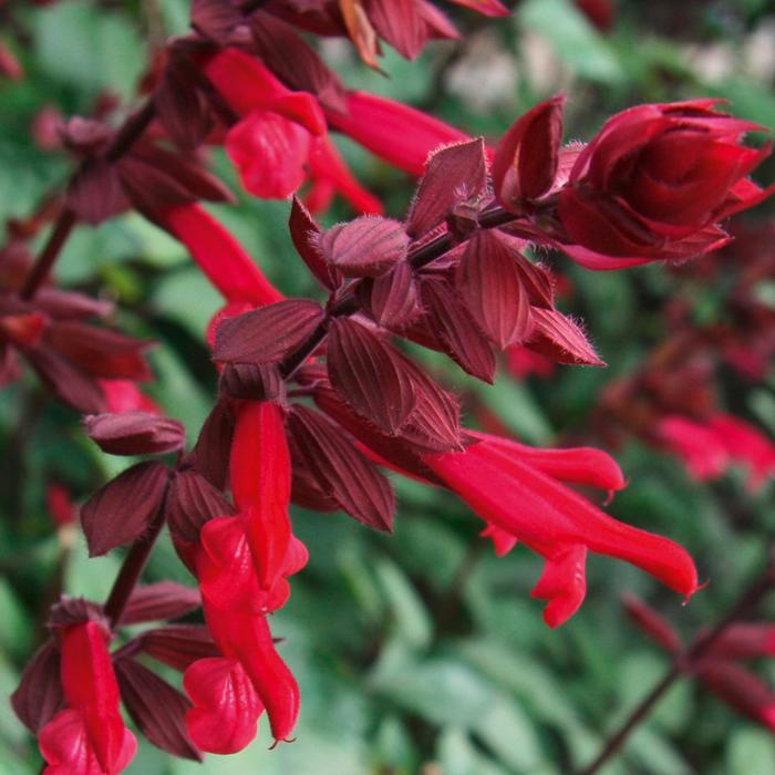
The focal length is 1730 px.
the depth at the curved flower tube near x=554, y=520?
Answer:
The depth of the curved flower tube near x=554, y=520 is 8.0 inches.
